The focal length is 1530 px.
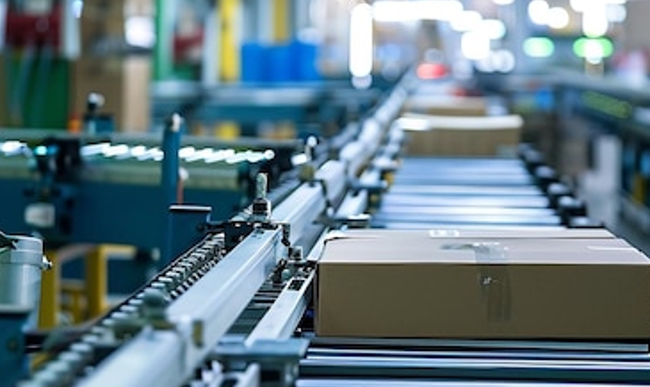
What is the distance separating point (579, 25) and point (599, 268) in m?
26.6

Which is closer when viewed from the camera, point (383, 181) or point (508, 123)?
point (383, 181)

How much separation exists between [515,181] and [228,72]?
477 inches

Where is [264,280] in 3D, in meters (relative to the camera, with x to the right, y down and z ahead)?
(-0.10, 0.14, 2.50)

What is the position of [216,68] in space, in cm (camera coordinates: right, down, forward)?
(-116, -133, 1637)

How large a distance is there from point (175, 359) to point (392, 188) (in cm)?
275

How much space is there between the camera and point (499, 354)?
2393mm

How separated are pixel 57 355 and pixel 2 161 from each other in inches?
99.5

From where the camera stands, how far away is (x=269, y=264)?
2563 millimetres

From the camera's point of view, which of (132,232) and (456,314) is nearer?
(456,314)

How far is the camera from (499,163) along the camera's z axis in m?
5.53

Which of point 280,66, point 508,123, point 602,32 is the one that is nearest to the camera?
point 508,123

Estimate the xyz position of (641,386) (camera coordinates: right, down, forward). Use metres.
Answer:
(0.46, 0.28, 2.20)

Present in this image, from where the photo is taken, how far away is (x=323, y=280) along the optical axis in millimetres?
2412

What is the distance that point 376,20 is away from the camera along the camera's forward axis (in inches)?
1454

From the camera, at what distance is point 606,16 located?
104 feet

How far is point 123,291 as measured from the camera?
6834mm

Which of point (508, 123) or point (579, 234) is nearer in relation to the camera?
point (579, 234)

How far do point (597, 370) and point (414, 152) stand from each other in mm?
3963

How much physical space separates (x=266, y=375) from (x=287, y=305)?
33 cm

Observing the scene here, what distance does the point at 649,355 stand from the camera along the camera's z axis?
2375 mm

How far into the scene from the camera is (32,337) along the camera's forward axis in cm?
185

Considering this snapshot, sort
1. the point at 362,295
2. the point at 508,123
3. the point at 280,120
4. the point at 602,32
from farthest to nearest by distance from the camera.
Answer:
1. the point at 602,32
2. the point at 280,120
3. the point at 508,123
4. the point at 362,295
